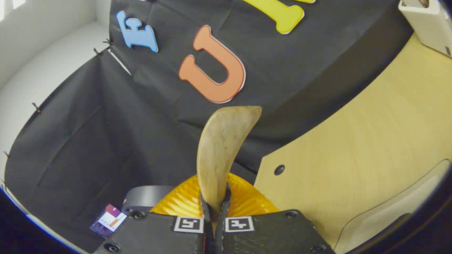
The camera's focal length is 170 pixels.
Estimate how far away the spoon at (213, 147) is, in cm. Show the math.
Real size ~ 2.3 cm
Edge pixels: (198, 141), (235, 157)
Size in pixels = sqrt((235 - 198)**2 + (157 - 141)**2) = 40 px
Depth = focal length * real size / size in pixels = 170 * 2.3 / 40 = 9.8 cm
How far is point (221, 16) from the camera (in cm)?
54.2
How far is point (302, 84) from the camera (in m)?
0.564
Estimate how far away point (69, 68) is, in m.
1.227
